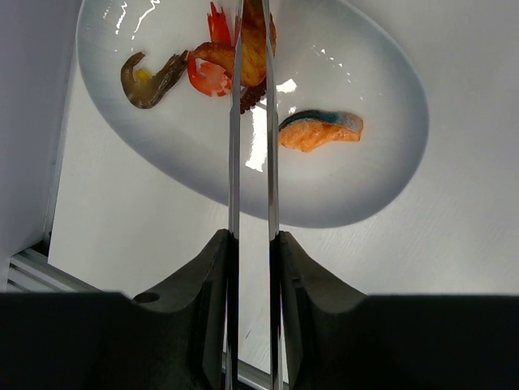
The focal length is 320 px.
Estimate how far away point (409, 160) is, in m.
0.26
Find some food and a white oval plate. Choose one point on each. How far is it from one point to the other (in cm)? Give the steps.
Food: pixel (306, 129), depth ≈ 27.9 cm
White oval plate: pixel (337, 62), depth ≈ 26.4 cm
Gap in the image plane ≈ 5.8 cm
Depth gap = 27.9 - 26.4 = 1.5 cm
Total distance = sqrt(gap in the image plane^2 + depth gap^2) = sqrt(5.8^2 + 1.5^2) = 6.0 cm
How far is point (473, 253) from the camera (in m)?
0.30
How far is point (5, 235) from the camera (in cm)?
40.8
